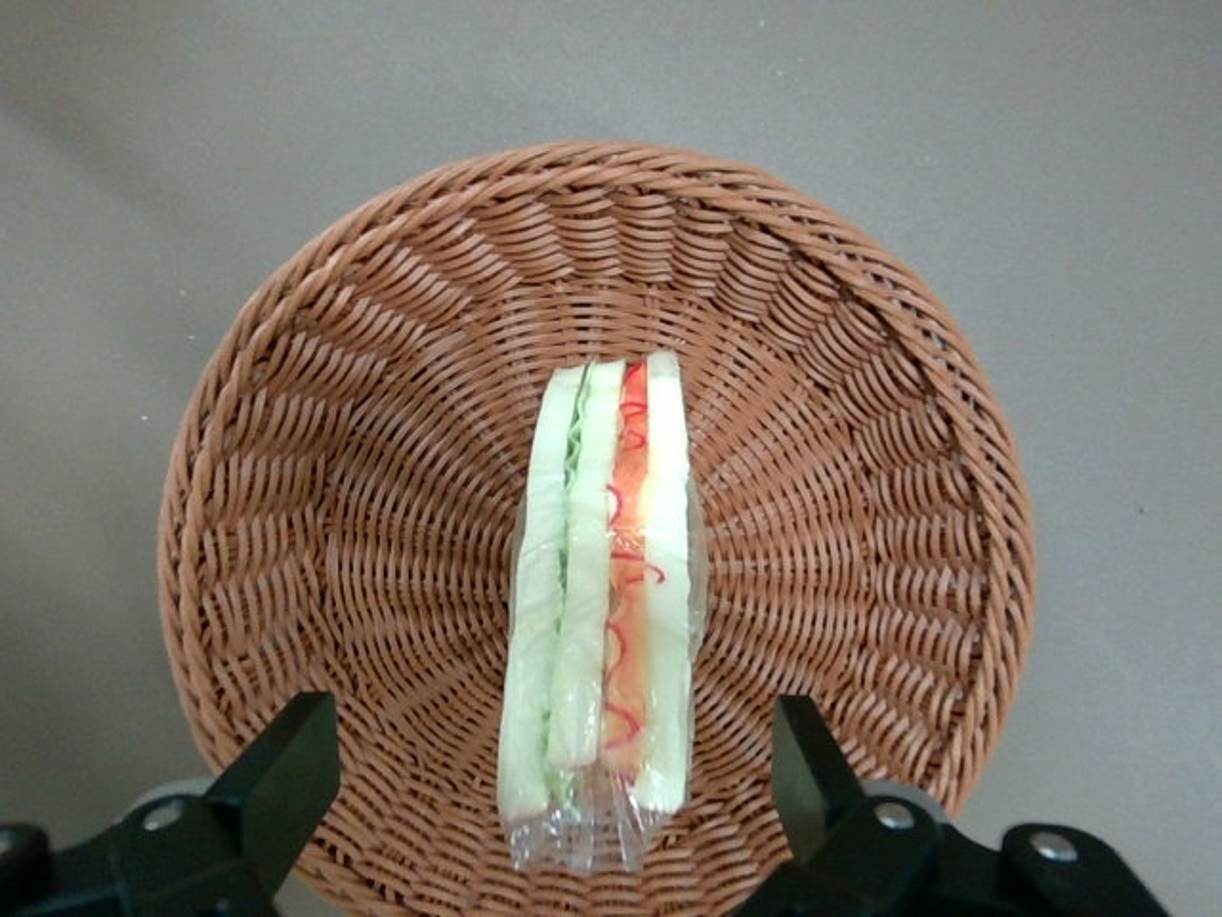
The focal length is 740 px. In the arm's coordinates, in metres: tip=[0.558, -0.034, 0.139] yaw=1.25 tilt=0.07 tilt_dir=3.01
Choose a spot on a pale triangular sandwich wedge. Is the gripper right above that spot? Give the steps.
Pale triangular sandwich wedge: at (596, 602)
Spot straight below the gripper: (569, 666)
Gap right in the picture ≈ 0.007 m
Gap up in the picture ≈ 0.013 m
Picture right, in the arm's axes = (cos(yaw), sin(yaw)) = (cos(1.25), sin(1.25)) = (0.315, 0.949)
Picture up, in the arm's axes = (-sin(yaw), cos(yaw)) = (-0.949, 0.315)
Move = gap right × picture right + gap up × picture up = 0.007 × (0.315, 0.949) + 0.013 × (-0.949, 0.315) = (-0.010, 0.011) m
Goal = tip + move = (0.558, -0.034) + (-0.010, 0.011) = (0.548, -0.023) m
Length of the move = √((-0.010)² + 0.011²) = 0.015 m
Lined up (within 0.02 m)? 0.015 < 0.02, so yes
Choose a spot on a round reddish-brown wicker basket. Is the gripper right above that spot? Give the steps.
Round reddish-brown wicker basket: at (346, 480)
Spot straight below the gripper: (569, 666)
Gap right in the picture ≈ -0.093 m
Gap up in the picture ≈ 0.036 m
Picture right, in the arm's axes = (cos(yaw), sin(yaw)) = (cos(1.25), sin(1.25)) = (0.315, 0.949)
Picture up, in the arm's axes = (-sin(yaw), cos(yaw)) = (-0.949, 0.315)
Move = gap right × picture right + gap up × picture up = -0.093 × (0.315, 0.949) + 0.036 × (-0.949, 0.315) = (-0.063, -0.077) m
Goal = tip + move = (0.558, -0.034) + (-0.063, -0.077) = (0.495, -0.111) m
Length of the move = √((-0.063)² + (-0.077)²) = 0.099 m
Lined up (within 0.02 m)? 0.099 ≥ 0.02, so no
